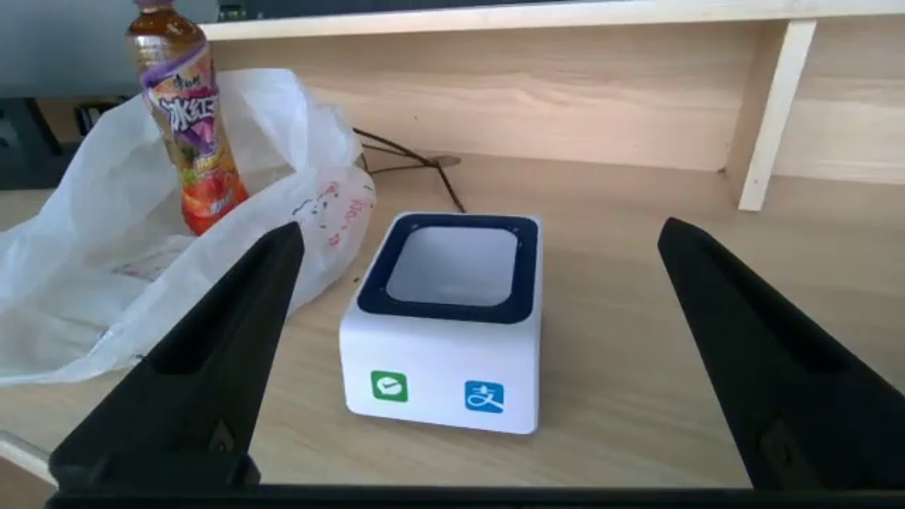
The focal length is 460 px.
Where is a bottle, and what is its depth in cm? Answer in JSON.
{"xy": [177, 77], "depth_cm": 37.4}
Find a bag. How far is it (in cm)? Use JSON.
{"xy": [108, 269], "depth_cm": 37.9}
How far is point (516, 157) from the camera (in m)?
0.58
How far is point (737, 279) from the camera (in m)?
0.10
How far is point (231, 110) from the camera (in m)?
0.45
